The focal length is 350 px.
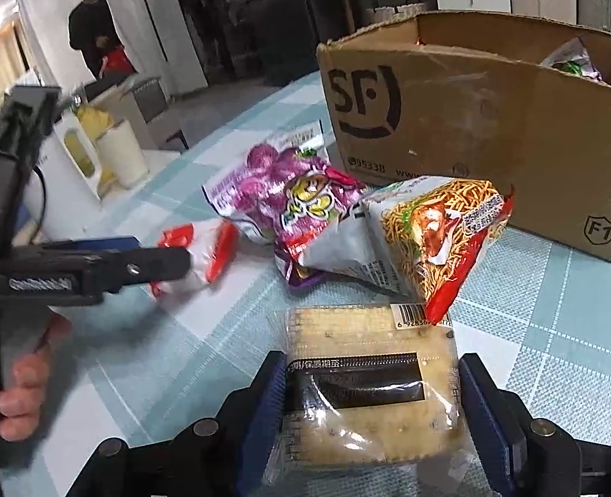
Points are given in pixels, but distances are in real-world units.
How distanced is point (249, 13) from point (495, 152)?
2.685 m

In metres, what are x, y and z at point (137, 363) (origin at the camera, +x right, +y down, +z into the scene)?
(-0.116, 0.073, 0.204)

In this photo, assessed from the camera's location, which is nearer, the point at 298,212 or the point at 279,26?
the point at 298,212

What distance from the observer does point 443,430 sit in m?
0.094

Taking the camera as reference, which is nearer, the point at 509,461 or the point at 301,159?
the point at 509,461

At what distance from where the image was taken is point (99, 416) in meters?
0.182

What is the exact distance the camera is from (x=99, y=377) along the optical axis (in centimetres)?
20.7

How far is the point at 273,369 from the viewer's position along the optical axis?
10.1 centimetres

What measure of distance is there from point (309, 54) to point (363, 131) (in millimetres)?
2265

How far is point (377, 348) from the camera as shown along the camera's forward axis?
0.374 feet

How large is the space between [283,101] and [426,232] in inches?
17.13

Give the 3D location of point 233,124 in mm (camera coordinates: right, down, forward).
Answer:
(-111, -180, 480)

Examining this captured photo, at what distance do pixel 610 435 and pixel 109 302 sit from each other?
35.1 cm

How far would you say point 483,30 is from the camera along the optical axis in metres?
0.244

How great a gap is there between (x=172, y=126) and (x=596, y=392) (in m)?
2.185

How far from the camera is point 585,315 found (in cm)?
13.2

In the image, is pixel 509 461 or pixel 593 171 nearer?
pixel 509 461

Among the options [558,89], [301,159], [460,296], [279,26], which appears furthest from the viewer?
[279,26]

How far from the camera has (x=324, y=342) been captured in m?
0.117

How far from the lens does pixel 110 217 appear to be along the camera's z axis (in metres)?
0.401

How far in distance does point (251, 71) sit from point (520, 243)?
9.505 feet

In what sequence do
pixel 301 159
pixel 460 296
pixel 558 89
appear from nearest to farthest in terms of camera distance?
pixel 558 89 < pixel 460 296 < pixel 301 159

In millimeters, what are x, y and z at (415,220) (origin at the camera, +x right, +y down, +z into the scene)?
(40, -10, 122)
